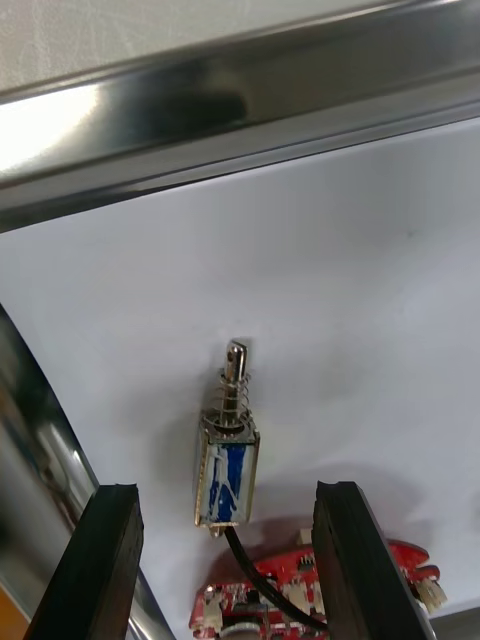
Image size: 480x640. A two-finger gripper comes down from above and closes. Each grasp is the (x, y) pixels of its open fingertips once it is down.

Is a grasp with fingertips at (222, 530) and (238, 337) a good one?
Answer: No

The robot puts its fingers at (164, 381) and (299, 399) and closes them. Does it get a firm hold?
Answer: No

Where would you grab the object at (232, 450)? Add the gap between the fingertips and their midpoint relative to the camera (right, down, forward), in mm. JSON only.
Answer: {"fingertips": [[158, 441], [289, 444]], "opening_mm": 39, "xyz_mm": [-1, 39, 115]}

